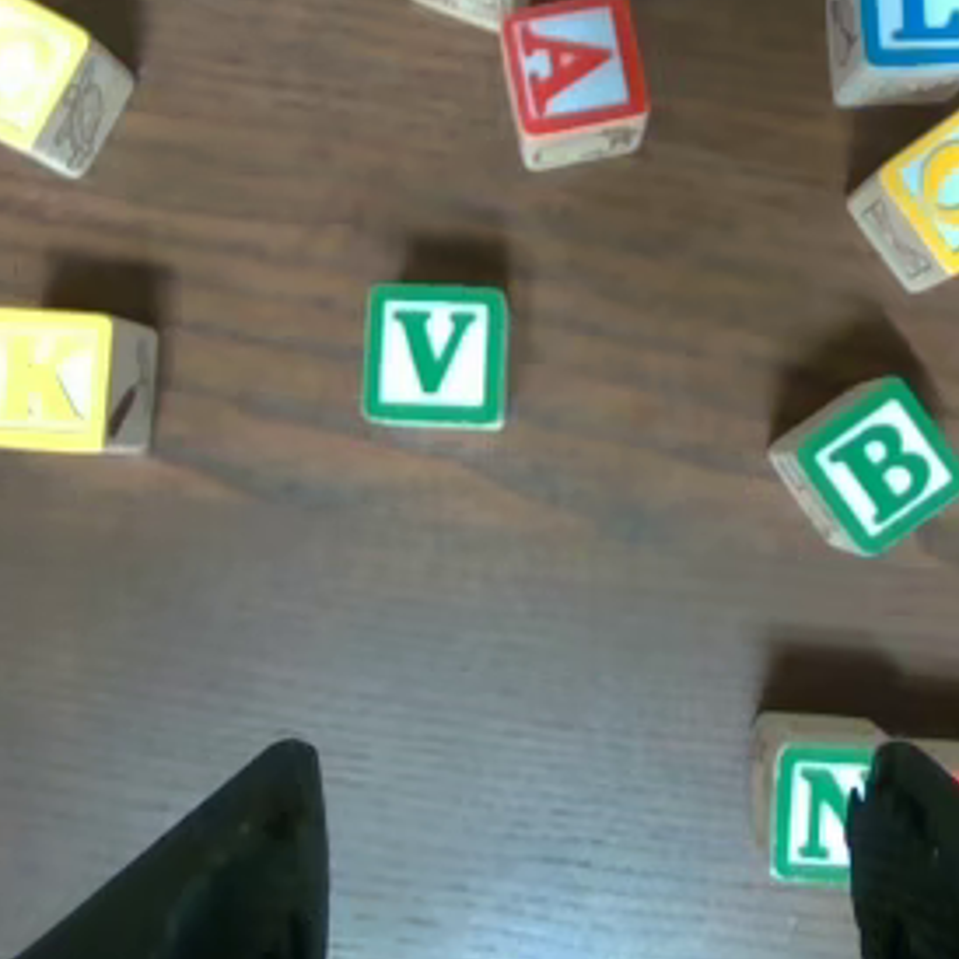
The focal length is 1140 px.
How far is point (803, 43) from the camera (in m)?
0.286
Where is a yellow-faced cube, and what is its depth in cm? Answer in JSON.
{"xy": [57, 358], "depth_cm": 24.7}
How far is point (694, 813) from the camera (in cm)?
27.7
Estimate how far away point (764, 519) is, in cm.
28.1
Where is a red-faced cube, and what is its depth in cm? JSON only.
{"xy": [568, 40], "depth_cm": 25.4}
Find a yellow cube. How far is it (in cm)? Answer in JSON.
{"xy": [950, 197], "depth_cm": 25.5}
